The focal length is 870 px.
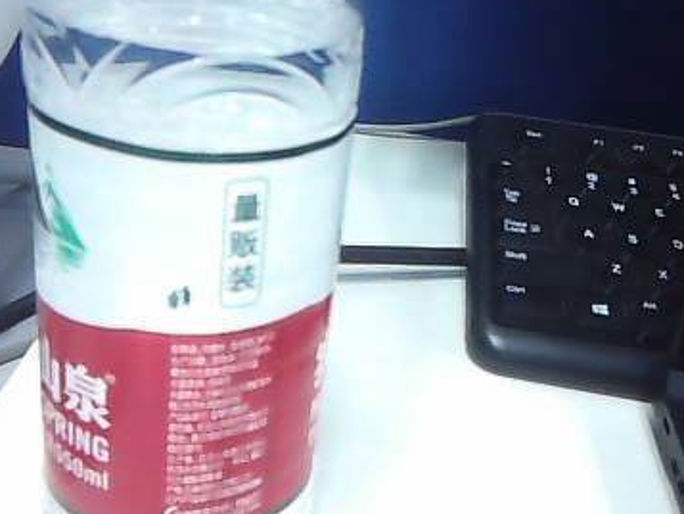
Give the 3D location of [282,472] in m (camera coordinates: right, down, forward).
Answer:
(-0.012, 0.046, 0.192)

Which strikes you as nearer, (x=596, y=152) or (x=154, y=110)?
(x=154, y=110)

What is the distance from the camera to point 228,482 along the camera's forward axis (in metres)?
0.18

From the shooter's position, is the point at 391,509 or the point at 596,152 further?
the point at 596,152

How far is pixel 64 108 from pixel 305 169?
0.139ft

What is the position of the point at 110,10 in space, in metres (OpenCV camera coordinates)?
(-0.038, -0.040, 0.144)

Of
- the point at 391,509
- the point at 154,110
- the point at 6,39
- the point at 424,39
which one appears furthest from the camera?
the point at 424,39

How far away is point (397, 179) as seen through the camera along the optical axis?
0.46 meters

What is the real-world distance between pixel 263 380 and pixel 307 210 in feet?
0.12

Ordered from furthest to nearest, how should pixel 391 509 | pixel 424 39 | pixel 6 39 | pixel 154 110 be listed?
1. pixel 424 39
2. pixel 6 39
3. pixel 391 509
4. pixel 154 110

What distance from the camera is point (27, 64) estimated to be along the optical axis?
15.7 centimetres

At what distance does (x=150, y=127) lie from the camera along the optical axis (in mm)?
149

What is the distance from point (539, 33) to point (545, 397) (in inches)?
9.93

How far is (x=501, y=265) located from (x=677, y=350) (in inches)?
3.05

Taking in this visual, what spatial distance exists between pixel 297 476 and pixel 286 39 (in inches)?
3.88

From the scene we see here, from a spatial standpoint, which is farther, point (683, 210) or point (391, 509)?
point (683, 210)

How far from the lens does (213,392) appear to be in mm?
172

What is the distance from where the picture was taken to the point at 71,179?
156mm

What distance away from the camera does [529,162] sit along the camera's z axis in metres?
0.38

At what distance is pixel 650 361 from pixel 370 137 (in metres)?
0.25

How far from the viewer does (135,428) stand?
0.17 m

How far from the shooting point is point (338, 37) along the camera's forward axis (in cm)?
15.8

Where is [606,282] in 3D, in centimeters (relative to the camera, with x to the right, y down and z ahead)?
(10.1, 1.0, 32.8)
